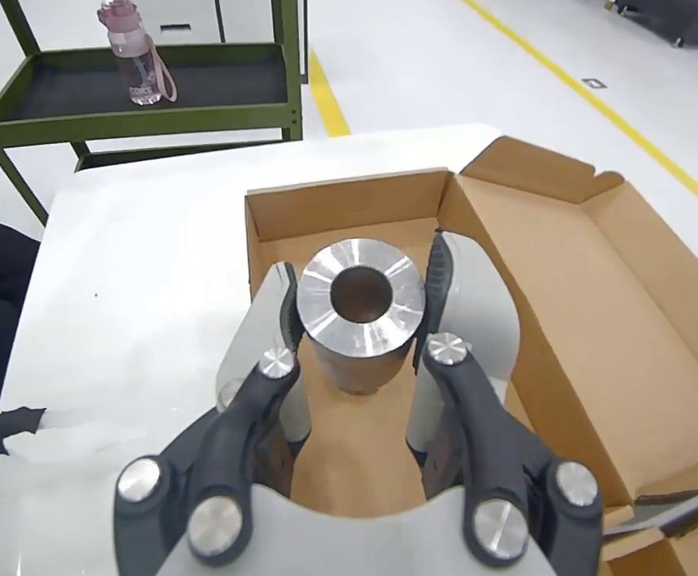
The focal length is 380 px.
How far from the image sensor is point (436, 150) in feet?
1.64

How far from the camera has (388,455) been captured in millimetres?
292

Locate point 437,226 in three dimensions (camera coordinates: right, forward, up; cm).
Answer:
(9.7, 42.2, 6.9)

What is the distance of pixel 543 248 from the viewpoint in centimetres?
34.6

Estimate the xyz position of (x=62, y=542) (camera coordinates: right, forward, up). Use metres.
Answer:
(-0.196, 0.266, -0.174)

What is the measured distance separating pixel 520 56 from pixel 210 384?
94.40 inches

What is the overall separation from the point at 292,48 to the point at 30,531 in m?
0.78

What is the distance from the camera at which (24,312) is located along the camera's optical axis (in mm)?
365

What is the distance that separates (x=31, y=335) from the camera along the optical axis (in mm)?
352

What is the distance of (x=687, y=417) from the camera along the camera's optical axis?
10.65 inches

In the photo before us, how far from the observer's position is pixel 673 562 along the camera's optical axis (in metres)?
0.20

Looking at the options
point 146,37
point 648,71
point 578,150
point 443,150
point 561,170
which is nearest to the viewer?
point 561,170

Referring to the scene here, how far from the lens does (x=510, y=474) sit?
0.214ft

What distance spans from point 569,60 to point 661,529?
2.53 metres

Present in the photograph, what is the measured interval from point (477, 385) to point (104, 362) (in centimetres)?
35.3

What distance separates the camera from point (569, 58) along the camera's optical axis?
1991 millimetres

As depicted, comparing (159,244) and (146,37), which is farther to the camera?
(146,37)

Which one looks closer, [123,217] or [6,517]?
[6,517]

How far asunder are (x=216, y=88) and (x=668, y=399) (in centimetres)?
104.1

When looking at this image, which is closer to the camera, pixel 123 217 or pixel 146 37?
pixel 123 217

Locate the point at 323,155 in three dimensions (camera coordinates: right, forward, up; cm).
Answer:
(-3.7, 49.3, 17.3)

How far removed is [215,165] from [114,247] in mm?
154

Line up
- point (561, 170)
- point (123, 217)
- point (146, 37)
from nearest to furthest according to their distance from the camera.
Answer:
1. point (561, 170)
2. point (123, 217)
3. point (146, 37)
